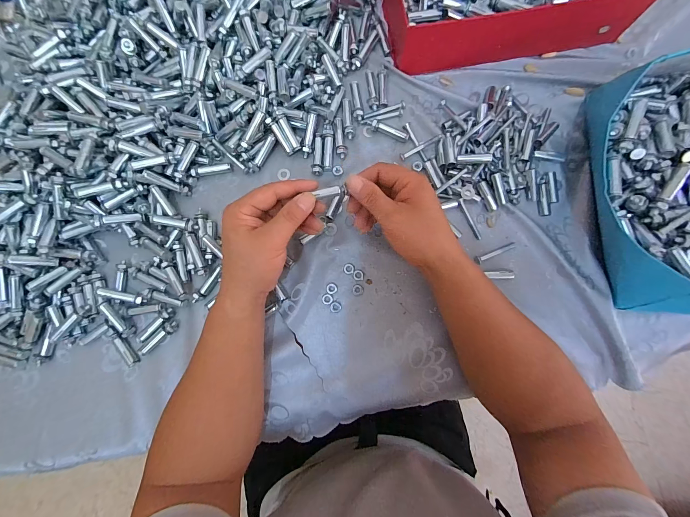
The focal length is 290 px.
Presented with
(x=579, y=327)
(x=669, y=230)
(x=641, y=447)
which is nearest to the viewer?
(x=669, y=230)

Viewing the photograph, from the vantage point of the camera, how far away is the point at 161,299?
1.190ft

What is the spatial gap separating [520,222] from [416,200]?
0.174m

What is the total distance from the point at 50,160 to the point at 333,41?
375 mm

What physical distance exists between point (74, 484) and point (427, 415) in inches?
53.10

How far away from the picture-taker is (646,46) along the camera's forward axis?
392 mm

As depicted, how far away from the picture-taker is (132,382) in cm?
36.0

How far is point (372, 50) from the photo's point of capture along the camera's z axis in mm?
395

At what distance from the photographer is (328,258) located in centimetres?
37.0

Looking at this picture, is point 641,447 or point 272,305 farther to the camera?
point 641,447

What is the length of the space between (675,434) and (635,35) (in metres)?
1.367

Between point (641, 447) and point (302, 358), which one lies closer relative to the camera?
point (302, 358)

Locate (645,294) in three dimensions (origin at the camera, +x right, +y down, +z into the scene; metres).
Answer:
(0.324, 0.039, 0.316)

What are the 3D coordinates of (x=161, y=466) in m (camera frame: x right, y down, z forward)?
(-0.176, 0.200, 0.280)

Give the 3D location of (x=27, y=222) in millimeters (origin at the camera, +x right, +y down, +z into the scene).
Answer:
(-380, -43, 350)

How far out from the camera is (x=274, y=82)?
14.28 inches

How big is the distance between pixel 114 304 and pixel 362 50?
455 millimetres

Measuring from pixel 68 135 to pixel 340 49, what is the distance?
351 mm

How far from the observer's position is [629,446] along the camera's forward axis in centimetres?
106.3

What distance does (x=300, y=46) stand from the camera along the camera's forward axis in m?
0.368

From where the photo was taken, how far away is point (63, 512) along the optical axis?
3.392 feet

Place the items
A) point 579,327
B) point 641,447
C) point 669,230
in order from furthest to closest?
point 641,447, point 579,327, point 669,230

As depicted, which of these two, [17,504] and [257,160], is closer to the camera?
[257,160]
